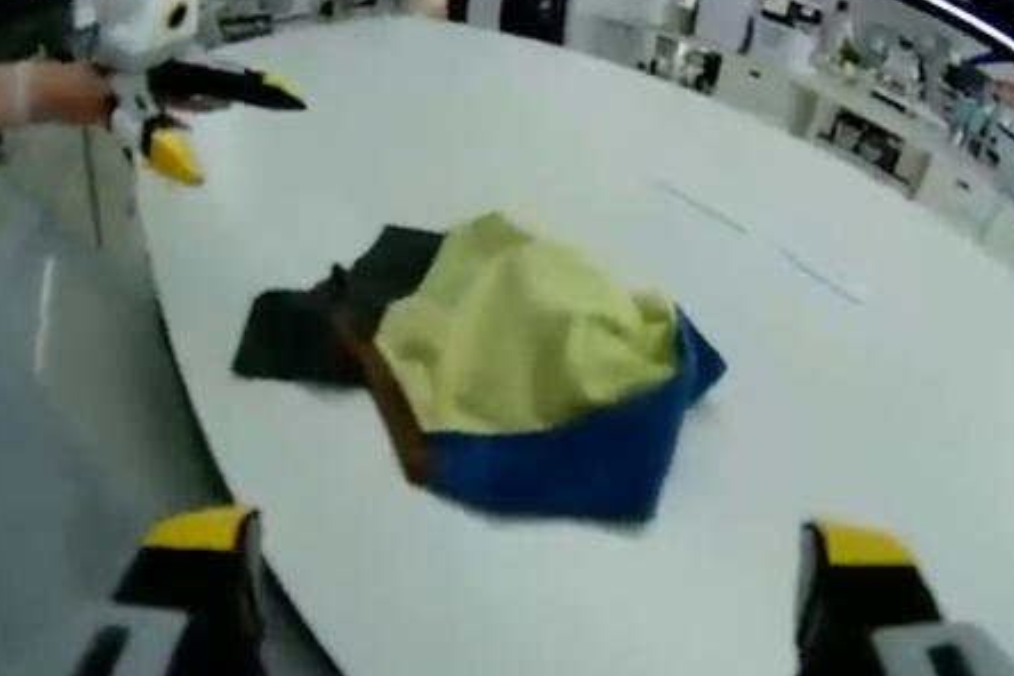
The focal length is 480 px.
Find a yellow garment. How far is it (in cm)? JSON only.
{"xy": [517, 336], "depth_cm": 29.8}
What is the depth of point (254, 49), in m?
1.201
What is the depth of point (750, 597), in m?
0.217
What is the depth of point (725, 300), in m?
0.433
